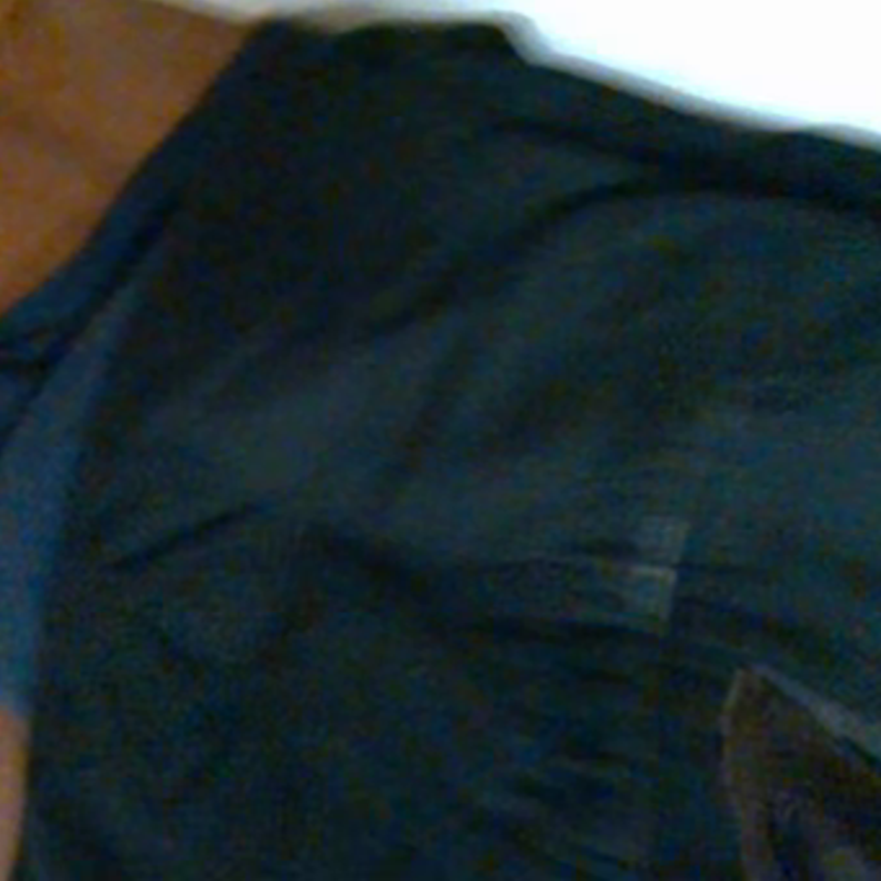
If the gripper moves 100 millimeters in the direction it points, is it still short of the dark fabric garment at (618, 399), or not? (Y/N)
Y

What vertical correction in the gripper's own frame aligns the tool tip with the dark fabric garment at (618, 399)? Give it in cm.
Shift 3.5 centimeters down.

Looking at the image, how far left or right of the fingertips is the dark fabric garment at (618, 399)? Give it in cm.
From here, 8.7 centimeters to the right.

